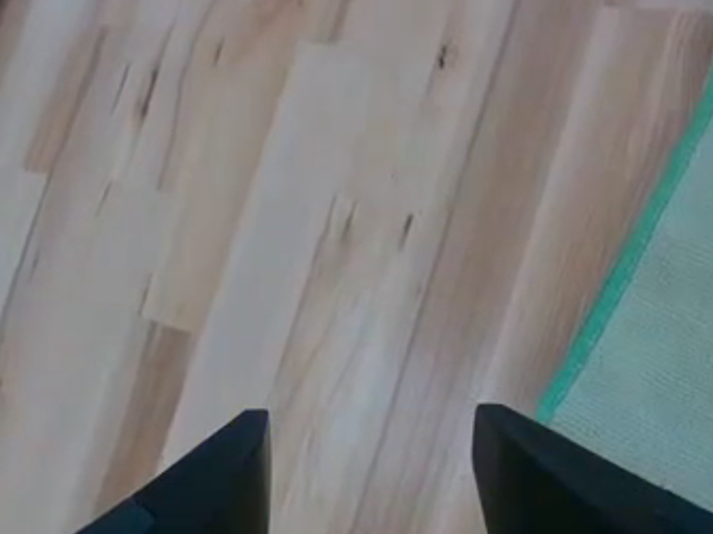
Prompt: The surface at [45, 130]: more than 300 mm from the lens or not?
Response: yes

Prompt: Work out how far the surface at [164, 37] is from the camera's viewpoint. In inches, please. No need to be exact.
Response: 15 in

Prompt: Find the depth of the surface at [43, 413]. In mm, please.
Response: 339 mm

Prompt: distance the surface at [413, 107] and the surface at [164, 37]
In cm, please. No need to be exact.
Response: 15 cm

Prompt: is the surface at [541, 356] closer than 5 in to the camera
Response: no

